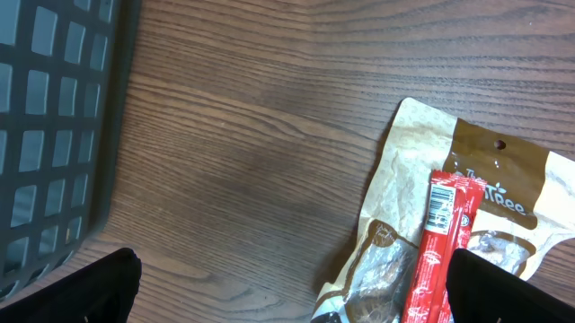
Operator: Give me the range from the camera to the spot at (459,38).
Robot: About 9 inches from the camera.
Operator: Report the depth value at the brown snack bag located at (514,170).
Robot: Roughly 8 inches from the viewpoint.
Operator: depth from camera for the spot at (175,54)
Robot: It's roughly 10 inches from the lens.
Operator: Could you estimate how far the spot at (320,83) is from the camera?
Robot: Roughly 10 inches.
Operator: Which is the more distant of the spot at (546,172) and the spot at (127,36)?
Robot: The spot at (127,36) is further away.
